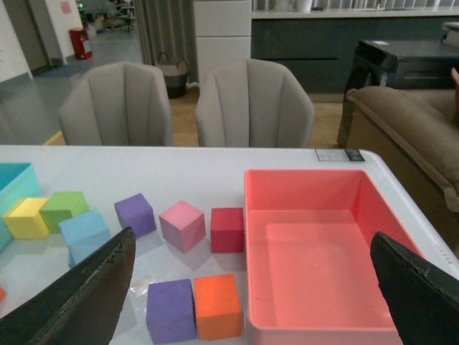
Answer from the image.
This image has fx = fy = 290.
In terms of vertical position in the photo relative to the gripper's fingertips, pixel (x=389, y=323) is further down.
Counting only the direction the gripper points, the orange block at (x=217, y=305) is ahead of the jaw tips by 17 cm.
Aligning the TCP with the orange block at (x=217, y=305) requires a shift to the left.
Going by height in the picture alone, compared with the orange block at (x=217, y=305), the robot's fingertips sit higher.
